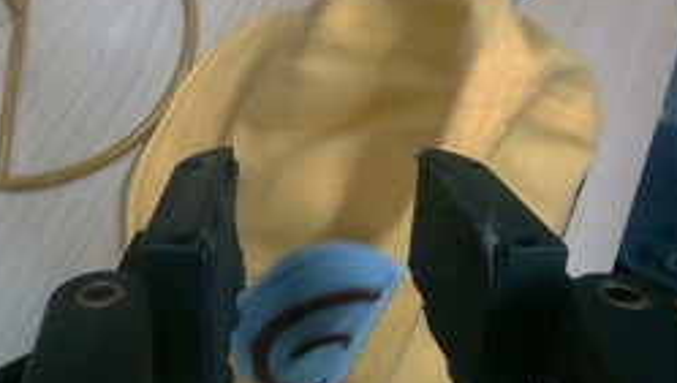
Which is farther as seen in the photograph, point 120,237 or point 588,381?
point 120,237

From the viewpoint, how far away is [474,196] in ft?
0.29

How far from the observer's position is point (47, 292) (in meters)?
0.23

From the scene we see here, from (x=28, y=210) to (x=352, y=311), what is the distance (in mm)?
169

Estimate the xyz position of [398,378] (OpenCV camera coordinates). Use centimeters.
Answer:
(1.6, 5.3, 16.9)

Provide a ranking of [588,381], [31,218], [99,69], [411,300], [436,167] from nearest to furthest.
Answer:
[588,381] → [436,167] → [411,300] → [31,218] → [99,69]

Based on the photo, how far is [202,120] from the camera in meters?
0.25

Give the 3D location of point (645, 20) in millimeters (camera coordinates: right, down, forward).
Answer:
(163, -92, 333)

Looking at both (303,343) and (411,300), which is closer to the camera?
(303,343)

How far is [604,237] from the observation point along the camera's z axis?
0.29 metres

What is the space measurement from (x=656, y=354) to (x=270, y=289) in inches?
2.96

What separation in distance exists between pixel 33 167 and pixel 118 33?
0.07m

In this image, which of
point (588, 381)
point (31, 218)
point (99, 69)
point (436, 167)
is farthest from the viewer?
point (99, 69)

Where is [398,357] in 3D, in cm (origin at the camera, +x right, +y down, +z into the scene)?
(1.5, 4.3, 15.7)

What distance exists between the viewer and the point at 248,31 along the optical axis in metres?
0.27

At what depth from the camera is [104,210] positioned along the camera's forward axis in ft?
0.79

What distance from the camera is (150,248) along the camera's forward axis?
0.07m

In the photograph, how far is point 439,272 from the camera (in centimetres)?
9.6

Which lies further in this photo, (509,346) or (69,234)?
(69,234)

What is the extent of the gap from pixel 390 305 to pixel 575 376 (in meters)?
0.08

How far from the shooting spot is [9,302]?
22.3 cm
